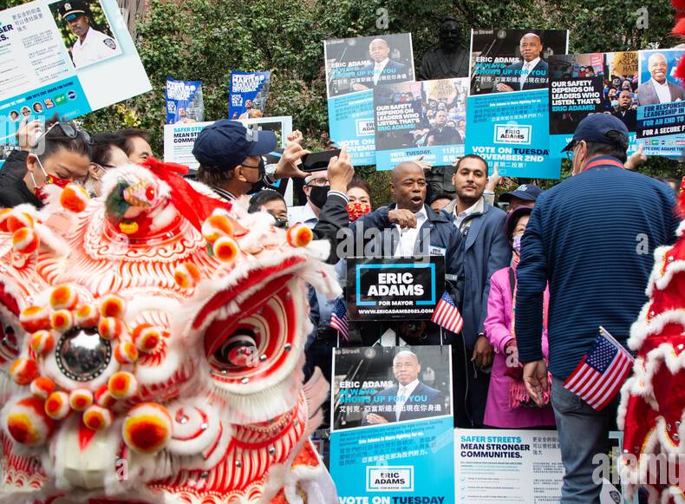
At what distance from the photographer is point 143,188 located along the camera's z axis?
2469 millimetres

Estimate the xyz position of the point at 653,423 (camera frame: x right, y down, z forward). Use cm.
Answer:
(113, 63, 327)

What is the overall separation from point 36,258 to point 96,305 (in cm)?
29

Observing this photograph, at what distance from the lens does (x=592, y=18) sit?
15.1 metres

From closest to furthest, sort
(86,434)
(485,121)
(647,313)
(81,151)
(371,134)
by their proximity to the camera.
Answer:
(86,434), (647,313), (81,151), (485,121), (371,134)

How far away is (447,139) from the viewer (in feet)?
30.1

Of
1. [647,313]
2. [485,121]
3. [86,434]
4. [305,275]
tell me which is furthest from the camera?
[485,121]

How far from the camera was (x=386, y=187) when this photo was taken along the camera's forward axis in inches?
714

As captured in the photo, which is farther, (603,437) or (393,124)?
(393,124)

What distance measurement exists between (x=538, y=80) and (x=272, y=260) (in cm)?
780

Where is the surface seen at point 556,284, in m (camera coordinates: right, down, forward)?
(1.04, 0.16, 4.40)

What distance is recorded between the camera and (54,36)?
5.76m

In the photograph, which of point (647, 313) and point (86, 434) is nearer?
point (86, 434)

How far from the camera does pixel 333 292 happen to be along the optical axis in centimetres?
252

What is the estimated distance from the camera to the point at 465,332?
5920 mm

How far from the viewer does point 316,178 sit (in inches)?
250

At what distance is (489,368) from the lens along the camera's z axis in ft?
18.4

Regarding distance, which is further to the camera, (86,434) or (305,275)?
(305,275)

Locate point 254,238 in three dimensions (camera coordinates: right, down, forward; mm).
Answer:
(-229, -33, 2412)

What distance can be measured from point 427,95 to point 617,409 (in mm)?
5800

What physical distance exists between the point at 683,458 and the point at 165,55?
17.6 m

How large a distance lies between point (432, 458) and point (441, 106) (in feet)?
15.7

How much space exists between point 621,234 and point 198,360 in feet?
8.62
